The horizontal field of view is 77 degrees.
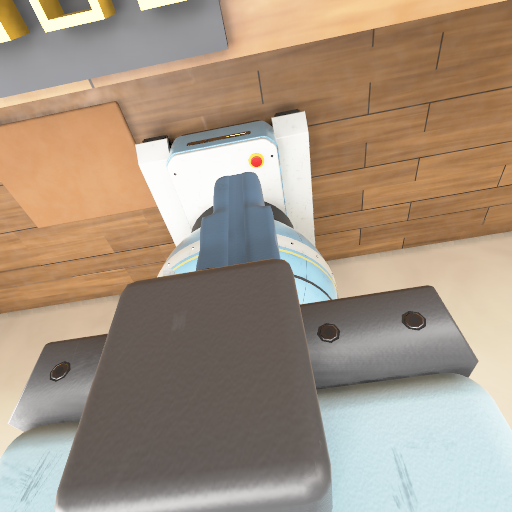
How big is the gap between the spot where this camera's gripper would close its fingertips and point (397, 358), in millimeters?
110

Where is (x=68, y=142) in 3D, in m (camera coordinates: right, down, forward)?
(-0.629, -0.381, 1.083)

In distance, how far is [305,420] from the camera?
0.121 feet

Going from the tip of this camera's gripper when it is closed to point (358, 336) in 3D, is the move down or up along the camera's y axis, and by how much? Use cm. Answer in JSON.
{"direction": "down", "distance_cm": 4.4}

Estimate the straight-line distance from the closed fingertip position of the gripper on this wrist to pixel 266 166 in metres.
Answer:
0.857

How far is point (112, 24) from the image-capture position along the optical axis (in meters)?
0.249

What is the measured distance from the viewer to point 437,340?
2.50 inches

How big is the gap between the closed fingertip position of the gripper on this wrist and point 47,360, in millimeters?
104

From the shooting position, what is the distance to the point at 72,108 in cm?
102.8

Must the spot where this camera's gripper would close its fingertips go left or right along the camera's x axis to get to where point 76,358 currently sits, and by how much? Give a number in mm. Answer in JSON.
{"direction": "left", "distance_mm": 35}

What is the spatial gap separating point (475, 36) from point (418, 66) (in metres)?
0.165

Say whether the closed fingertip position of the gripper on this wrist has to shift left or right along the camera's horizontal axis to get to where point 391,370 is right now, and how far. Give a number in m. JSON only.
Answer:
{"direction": "right", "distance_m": 0.033}

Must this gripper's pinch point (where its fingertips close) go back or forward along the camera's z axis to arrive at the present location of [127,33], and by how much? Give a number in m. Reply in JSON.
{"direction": "forward", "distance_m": 0.098}

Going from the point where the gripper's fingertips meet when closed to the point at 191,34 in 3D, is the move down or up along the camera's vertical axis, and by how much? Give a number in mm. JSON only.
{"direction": "up", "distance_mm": 149}

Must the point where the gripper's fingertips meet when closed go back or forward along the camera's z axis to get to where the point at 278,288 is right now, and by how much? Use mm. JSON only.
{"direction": "back", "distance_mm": 104}

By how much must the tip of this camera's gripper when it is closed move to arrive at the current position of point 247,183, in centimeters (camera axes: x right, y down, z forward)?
(0.3, -0.3, -1.9)

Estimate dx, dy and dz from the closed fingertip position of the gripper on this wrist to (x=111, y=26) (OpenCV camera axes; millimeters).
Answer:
(-105, -151, 94)

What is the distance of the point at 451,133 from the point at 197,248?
3.327ft

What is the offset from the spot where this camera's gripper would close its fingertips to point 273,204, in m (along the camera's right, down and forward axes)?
(0.065, -0.144, 0.916)

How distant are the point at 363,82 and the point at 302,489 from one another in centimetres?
119.5
